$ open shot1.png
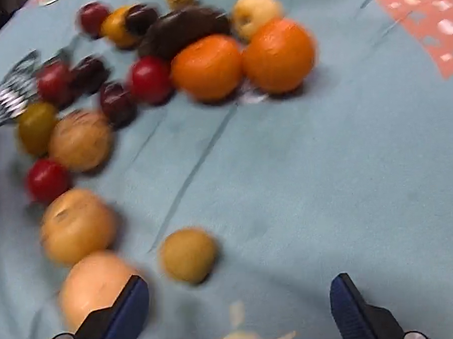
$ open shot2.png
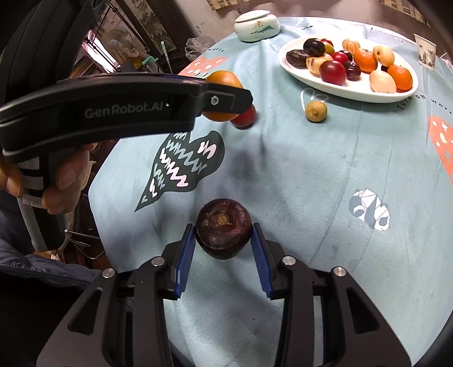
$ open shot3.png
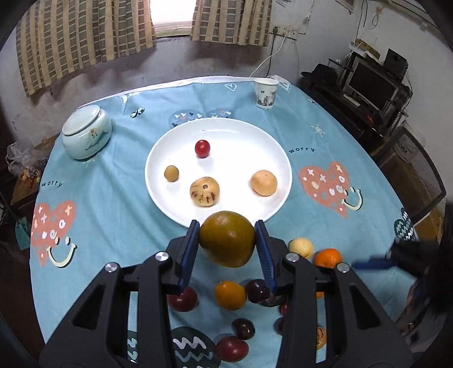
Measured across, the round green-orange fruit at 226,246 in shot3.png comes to 3.8 cm.
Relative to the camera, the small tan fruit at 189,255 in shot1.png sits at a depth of 14.1 cm.
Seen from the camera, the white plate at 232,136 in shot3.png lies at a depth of 36.4 cm.
